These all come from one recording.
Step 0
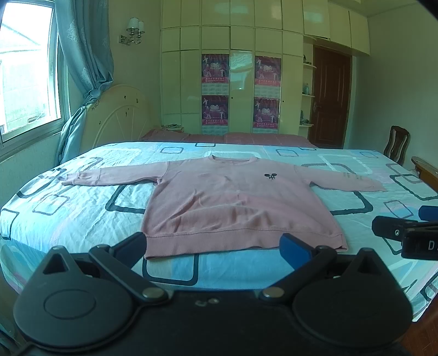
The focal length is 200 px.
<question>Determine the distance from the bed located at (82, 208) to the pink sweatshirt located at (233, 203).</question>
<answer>16.9 in</answer>
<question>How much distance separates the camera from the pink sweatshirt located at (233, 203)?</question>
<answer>21.6 in</answer>
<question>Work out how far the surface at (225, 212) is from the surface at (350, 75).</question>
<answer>158.8 in</answer>
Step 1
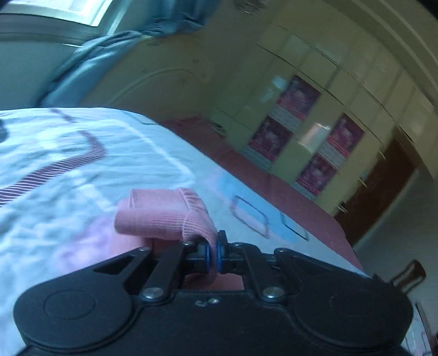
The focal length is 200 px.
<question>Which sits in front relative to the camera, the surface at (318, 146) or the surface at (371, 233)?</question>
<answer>the surface at (318, 146)</answer>
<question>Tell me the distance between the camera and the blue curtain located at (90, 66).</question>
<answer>19.8 in</answer>
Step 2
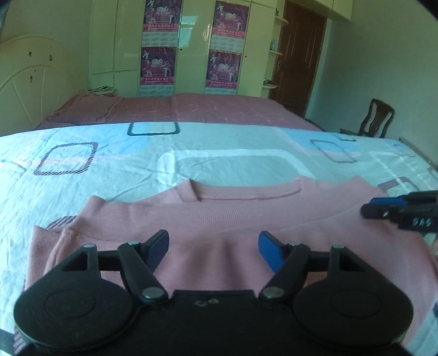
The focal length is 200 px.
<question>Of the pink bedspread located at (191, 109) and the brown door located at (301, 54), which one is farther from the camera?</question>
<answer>the brown door</answer>
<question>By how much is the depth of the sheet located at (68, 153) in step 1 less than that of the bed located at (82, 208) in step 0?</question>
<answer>9.0 in</answer>
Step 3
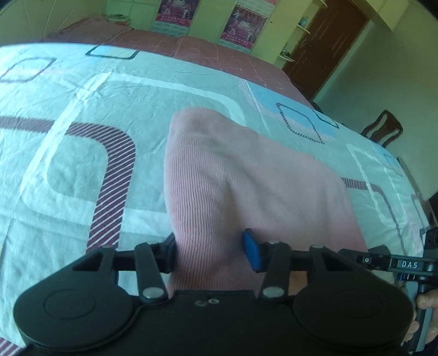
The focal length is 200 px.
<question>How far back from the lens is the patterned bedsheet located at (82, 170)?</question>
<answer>6.4 in</answer>
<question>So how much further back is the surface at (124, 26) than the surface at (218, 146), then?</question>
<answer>40.7 in</answer>
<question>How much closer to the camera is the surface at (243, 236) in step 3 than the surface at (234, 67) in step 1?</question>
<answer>73.5 in</answer>
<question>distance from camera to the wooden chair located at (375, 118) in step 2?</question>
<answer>73.9 in</answer>
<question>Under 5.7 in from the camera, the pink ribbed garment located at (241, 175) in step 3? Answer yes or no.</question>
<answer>no</answer>
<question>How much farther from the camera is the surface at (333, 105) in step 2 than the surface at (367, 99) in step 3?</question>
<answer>24.0 in</answer>
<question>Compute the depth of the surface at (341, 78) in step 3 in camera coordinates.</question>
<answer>98.9 in</answer>
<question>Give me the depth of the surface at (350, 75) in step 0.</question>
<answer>109.2 in</answer>
